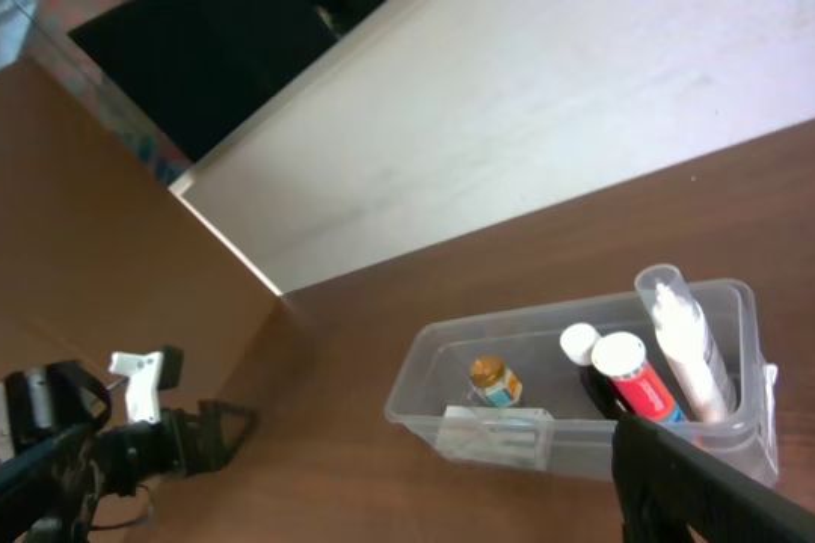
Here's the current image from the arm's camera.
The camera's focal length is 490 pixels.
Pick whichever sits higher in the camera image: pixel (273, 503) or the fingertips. the fingertips
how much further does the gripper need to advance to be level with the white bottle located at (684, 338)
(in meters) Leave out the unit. 0.232
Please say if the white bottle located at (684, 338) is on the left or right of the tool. right
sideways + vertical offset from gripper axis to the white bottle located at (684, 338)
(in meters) right 0.253 / down 0.122
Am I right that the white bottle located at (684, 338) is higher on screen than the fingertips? yes
